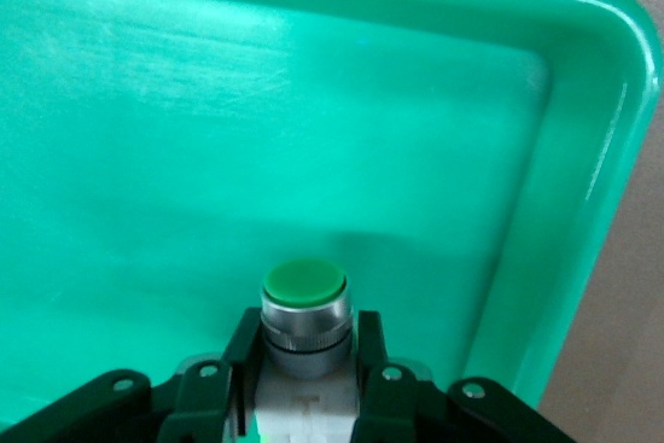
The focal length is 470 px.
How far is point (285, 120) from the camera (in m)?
0.17
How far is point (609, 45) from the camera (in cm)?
12.8
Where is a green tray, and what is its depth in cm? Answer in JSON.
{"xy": [198, 101], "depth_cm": 16.5}
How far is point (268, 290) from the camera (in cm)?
14.1
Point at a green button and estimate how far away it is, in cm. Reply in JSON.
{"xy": [306, 283], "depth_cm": 14.2}
